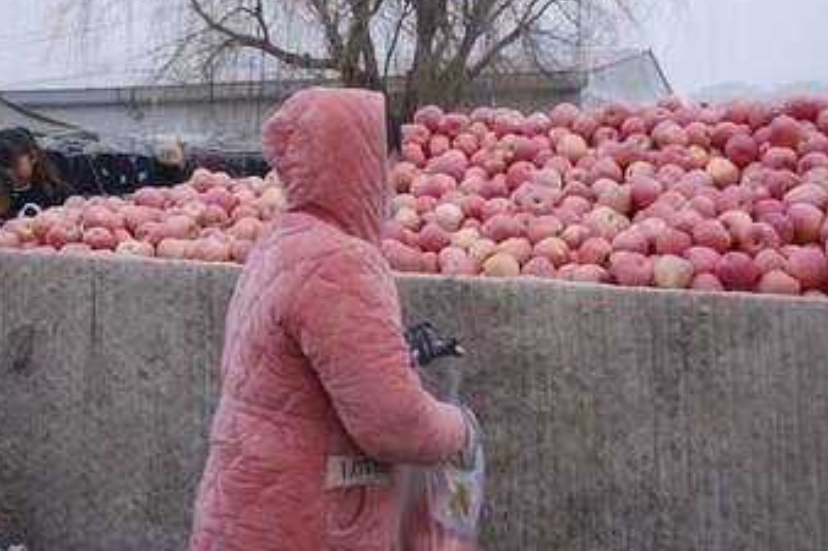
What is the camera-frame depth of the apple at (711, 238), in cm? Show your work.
Opposite edges: (692, 236), (730, 236)
Actual size across the line of sight ≈ 13.1 cm
Size in the image = 730 − 692 = 38 px
Focal length ≈ 780 px
Depth = focal length × actual size / size in the image = 780 × 13.1 / 38 = 268.9 cm
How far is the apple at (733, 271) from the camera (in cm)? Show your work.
Opposite edges: (714, 271), (758, 271)
Actual size across the line of sight ≈ 13.9 cm
Size in the image = 758 − 714 = 44 px
Depth = focal length × actual size / size in the image = 780 × 13.9 / 44 = 246.4 cm
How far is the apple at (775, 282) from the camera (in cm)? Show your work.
Opposite edges: (754, 287), (802, 290)
Actual size across the line of sight ≈ 14.5 cm
Size in the image = √((802 − 754)² + (290 − 287)²) = 48 px
Depth = focal length × actual size / size in the image = 780 × 14.5 / 48 = 235.6 cm
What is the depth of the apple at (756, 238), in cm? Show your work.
Opposite edges: (737, 239), (780, 239)
Actual size across the line of sight ≈ 14.2 cm
Size in the image = 780 − 737 = 43 px
Depth = focal length × actual size / size in the image = 780 × 14.2 / 43 = 257.6 cm
